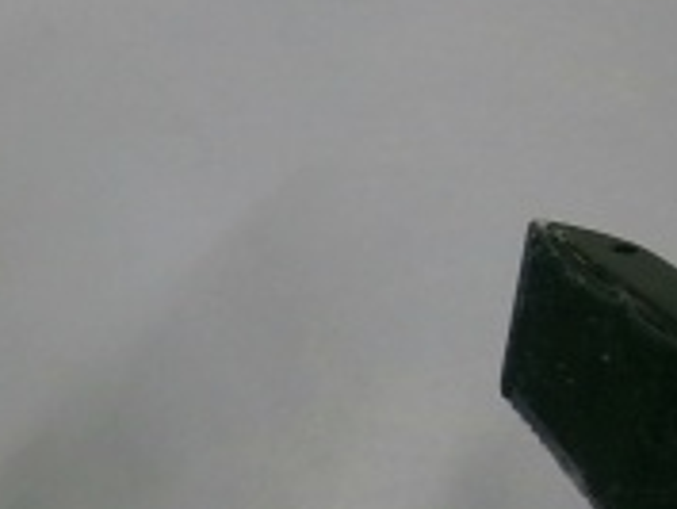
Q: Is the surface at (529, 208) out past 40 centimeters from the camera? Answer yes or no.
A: No
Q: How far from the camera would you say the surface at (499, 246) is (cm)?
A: Approx. 18.6 centimeters
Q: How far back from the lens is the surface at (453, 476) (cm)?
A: Approx. 16.0 centimeters
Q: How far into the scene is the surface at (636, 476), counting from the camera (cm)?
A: Approx. 9.1 centimeters
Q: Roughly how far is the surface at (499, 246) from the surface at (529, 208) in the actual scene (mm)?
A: Approx. 13 millimeters
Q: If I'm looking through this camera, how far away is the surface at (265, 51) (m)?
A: Approx. 0.195 meters
